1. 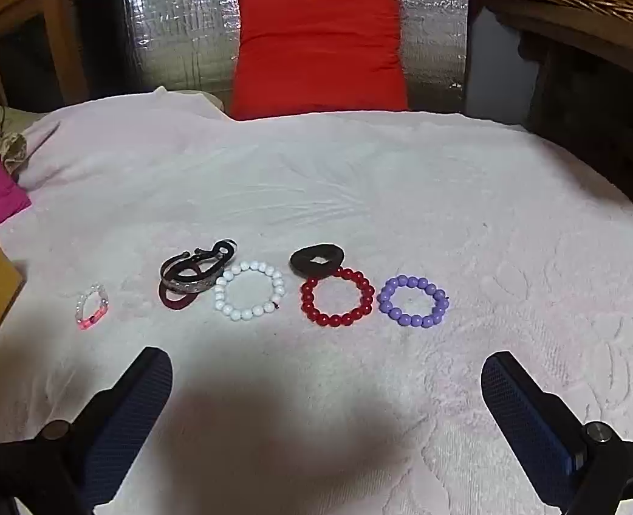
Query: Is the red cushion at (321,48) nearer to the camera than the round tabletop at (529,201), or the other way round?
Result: the round tabletop
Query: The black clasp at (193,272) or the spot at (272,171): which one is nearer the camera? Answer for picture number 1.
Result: the black clasp at (193,272)
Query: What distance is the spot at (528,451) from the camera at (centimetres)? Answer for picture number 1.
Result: 7.3cm
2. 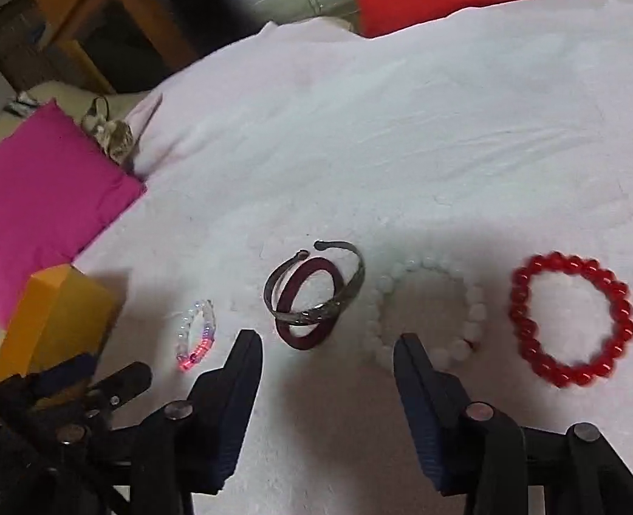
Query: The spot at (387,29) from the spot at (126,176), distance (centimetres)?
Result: 52.4cm
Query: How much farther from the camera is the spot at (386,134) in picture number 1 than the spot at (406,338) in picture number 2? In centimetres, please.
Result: 46.5cm
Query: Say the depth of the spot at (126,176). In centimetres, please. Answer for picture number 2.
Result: 58.4cm
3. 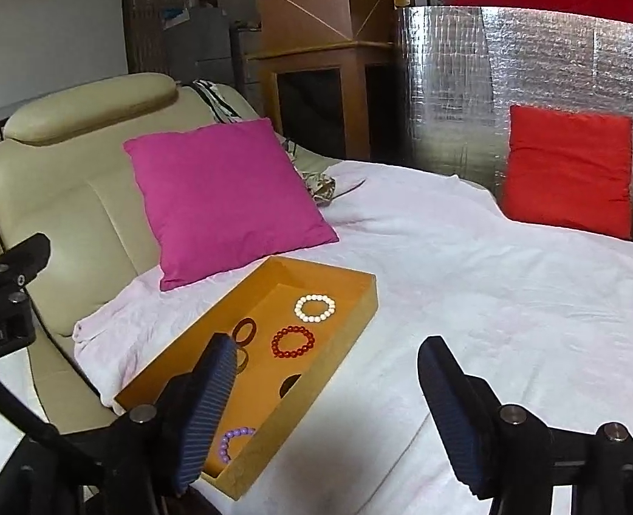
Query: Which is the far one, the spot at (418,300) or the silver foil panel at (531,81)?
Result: the silver foil panel at (531,81)
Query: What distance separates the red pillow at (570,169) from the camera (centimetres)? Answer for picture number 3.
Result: 84.8cm
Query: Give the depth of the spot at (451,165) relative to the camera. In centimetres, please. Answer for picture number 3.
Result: 123.4cm
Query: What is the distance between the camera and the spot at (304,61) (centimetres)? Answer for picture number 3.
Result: 112.3cm
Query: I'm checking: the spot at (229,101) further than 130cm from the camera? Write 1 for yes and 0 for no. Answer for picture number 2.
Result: 0
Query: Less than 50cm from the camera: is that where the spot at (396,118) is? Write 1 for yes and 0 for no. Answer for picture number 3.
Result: 0
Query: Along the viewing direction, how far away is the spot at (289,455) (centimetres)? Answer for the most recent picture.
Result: 37.7cm
